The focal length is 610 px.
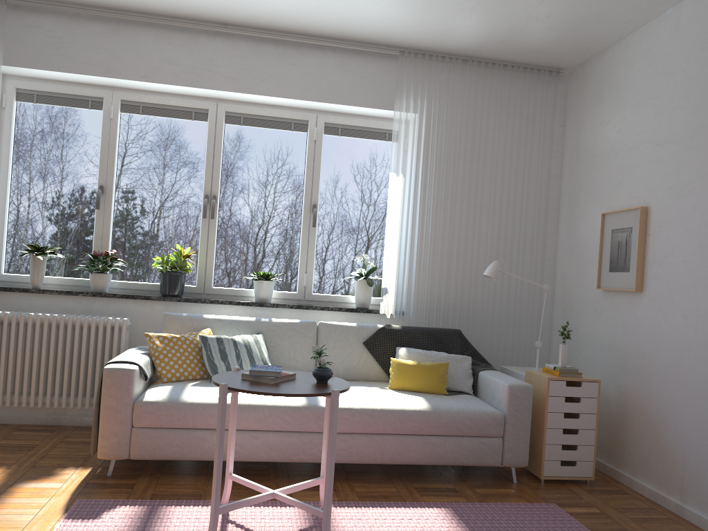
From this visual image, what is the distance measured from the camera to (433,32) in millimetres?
4283

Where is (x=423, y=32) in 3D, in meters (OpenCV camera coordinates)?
(0.49, -1.71, 4.28)

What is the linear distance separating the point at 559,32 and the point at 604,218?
1.29m

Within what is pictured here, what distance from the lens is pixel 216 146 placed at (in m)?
4.64

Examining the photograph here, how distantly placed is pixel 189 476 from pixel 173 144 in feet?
8.13

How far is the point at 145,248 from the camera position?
4.60 m

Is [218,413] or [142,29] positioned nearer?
[218,413]

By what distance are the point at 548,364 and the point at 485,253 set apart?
1106mm

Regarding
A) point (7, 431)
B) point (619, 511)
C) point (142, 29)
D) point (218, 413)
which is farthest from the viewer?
point (142, 29)

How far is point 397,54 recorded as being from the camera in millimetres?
4649

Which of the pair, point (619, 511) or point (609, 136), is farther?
point (609, 136)

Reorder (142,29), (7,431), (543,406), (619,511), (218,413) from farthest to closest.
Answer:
(142,29) > (7,431) > (543,406) > (619,511) > (218,413)

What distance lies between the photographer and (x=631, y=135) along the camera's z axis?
3.99 metres

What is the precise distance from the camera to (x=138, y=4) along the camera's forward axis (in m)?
4.15

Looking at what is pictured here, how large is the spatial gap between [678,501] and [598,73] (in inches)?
115

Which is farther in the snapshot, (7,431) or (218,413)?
(7,431)

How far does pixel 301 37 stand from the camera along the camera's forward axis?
4.46 meters

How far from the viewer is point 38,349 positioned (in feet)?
13.3

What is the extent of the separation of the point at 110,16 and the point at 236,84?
3.11 feet

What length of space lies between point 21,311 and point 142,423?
151 centimetres

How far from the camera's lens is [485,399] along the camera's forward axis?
3905 millimetres

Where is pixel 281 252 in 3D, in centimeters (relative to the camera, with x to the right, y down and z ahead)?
(-56, -18, 477)

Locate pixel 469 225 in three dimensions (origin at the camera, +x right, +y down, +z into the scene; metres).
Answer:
(0.89, -0.39, 4.69)
